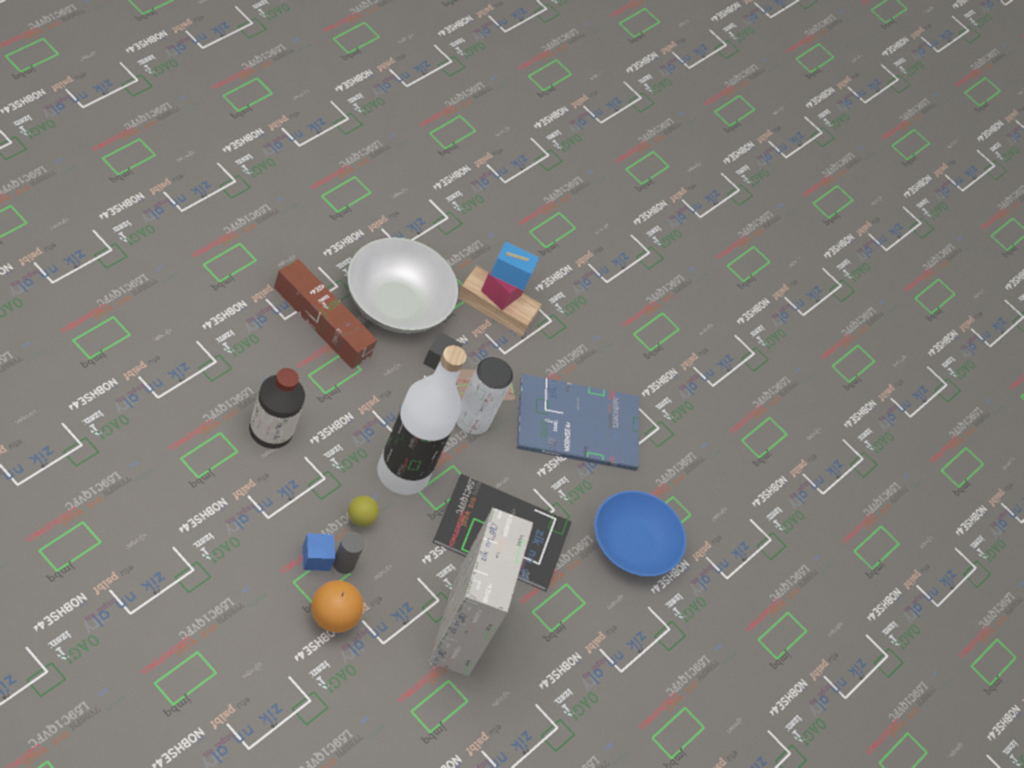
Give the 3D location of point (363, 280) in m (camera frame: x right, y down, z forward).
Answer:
(-0.223, -0.155, 2.735)

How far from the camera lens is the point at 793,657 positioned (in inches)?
102.18

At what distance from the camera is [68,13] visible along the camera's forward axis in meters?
2.88

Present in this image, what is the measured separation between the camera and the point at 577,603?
2.55 m

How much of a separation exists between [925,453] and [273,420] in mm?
1046

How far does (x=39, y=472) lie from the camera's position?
2.43 metres

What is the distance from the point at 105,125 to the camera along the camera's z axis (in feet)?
9.11

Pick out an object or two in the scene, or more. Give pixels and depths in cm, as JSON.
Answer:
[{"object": "bowl", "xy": [640, 533], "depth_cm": 263.4}, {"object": "book", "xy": [474, 512], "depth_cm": 257.0}]

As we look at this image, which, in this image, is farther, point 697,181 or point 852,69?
point 852,69

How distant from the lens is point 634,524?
2640mm

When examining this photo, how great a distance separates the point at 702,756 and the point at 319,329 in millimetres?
818

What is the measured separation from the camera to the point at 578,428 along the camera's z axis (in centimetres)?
269.6

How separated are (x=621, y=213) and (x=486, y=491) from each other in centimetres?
60.6

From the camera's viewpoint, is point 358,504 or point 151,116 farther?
point 151,116

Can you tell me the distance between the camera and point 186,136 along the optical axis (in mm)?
2808

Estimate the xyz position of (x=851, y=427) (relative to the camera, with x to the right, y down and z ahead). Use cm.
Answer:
(53.1, 6.8, 285.2)

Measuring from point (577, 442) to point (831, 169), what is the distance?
0.80m

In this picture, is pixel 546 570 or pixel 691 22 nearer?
pixel 546 570
